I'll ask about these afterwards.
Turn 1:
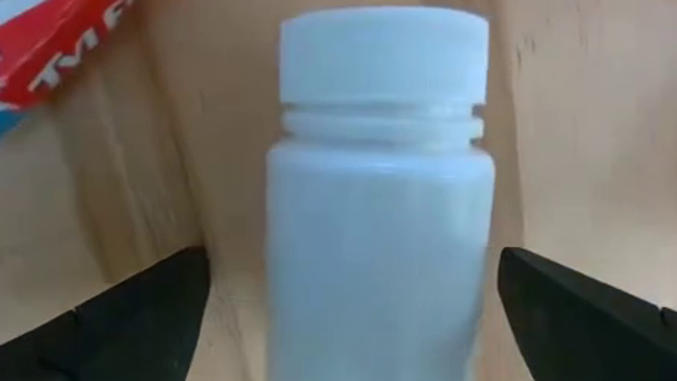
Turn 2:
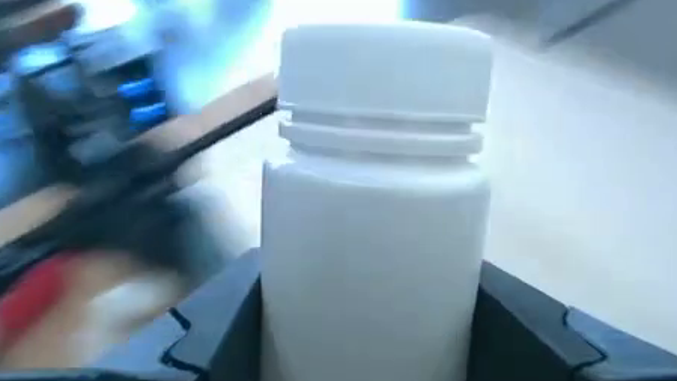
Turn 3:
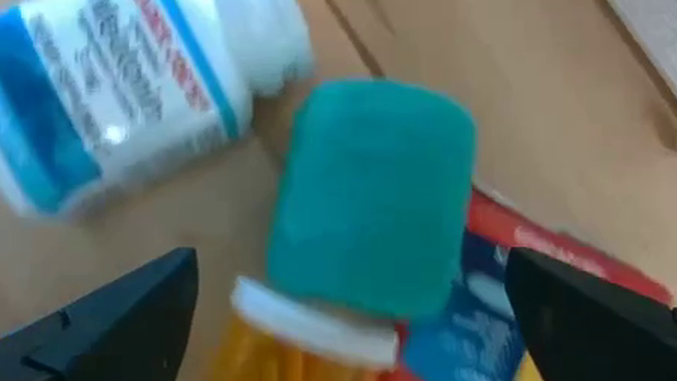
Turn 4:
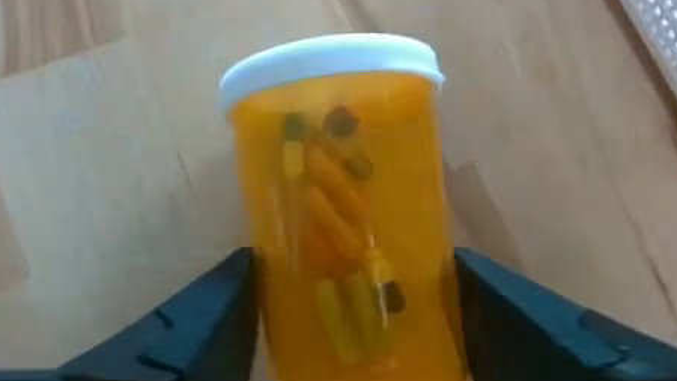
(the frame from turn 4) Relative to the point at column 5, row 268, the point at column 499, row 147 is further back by 24 mm.
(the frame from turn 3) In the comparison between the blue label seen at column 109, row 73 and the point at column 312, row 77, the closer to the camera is the blue label seen at column 109, row 73.
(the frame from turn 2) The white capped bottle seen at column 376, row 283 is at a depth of 75 mm.
